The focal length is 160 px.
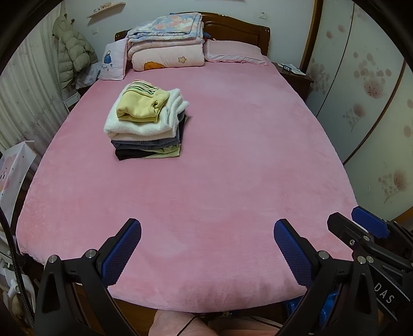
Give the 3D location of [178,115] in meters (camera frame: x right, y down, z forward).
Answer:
(-0.111, -0.242, 0.602)

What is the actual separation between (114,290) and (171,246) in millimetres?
229

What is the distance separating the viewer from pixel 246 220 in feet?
1.458

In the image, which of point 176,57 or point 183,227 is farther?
point 176,57

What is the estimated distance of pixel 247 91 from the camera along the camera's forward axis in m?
0.894

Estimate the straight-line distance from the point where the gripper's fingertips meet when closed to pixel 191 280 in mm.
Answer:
322

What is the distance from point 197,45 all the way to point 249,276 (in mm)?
1448

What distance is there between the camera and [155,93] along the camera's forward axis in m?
0.502

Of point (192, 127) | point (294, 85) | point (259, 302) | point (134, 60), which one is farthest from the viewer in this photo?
point (294, 85)

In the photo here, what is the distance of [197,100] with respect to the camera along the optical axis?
0.802m

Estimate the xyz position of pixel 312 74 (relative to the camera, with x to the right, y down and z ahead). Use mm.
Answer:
(1363, -1276, 1386)

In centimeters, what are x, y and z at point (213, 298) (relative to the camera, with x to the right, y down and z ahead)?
(1.9, 31.8, 31.8)

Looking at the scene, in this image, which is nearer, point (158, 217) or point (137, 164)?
point (158, 217)

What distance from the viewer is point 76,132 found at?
26.34 inches

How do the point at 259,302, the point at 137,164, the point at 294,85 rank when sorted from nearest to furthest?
1. the point at 259,302
2. the point at 137,164
3. the point at 294,85

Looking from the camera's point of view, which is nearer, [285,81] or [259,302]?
[259,302]

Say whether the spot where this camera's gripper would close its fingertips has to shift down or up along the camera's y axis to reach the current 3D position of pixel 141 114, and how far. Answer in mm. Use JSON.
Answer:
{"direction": "up", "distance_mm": 227}

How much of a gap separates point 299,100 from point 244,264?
108.7 centimetres

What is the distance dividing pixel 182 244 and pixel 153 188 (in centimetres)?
20.3

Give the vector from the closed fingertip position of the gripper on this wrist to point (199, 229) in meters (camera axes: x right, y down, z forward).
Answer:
(-0.019, 0.116, 0.297)

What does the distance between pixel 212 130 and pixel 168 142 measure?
21.2cm

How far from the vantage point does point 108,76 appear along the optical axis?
3.298 feet

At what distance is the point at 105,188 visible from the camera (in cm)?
49.3

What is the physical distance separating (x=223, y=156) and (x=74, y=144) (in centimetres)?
77.6

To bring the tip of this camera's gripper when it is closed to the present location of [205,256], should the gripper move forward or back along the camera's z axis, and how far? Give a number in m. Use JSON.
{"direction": "forward", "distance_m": 0.252}

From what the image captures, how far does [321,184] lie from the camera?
20.30 inches

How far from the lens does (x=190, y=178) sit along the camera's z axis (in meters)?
0.525
